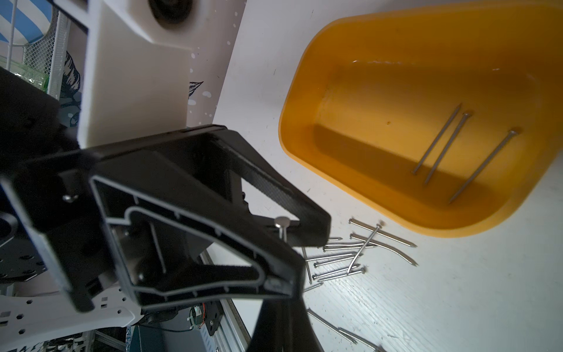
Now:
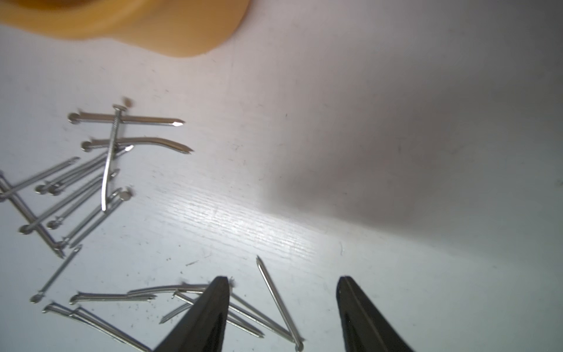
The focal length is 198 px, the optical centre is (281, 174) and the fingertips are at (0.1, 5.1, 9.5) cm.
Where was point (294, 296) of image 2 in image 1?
out of view
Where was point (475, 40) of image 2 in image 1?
out of view
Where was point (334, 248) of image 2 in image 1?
out of view
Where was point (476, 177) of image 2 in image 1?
out of view
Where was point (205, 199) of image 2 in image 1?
[417, 298]
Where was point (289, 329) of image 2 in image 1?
out of view
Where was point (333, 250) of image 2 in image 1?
out of view
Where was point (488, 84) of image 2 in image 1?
out of view
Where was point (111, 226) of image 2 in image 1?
[345, 281]
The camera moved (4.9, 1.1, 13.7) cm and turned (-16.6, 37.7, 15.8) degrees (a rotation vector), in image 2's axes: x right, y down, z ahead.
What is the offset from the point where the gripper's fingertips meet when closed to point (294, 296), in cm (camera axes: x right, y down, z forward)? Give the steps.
In image 1: out of view, so can't triangulate
Estimated depth ≈ 14.3 cm
Right of the camera ≈ 0.9 cm
Down from the camera ≈ 8.3 cm
Offset = (right, down, depth) − fingertips = (0.9, 8.3, 14.3) − (0.1, 5.1, 9.5) = (0.8, 3.2, 4.8) cm
Would the fingertips close on that exact spot? no
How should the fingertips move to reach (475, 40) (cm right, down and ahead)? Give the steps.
In image 1: out of view, so can't triangulate
Estimated depth ≈ 9.8 cm
Right of the camera ≈ 9.6 cm
Down from the camera ≈ -6.2 cm
Offset = (right, down, depth) − fingertips = (9.6, -6.2, 9.8) − (0.1, 5.1, 9.5) = (9.5, -11.3, 0.3) cm
Would the fingertips close on that exact spot? no
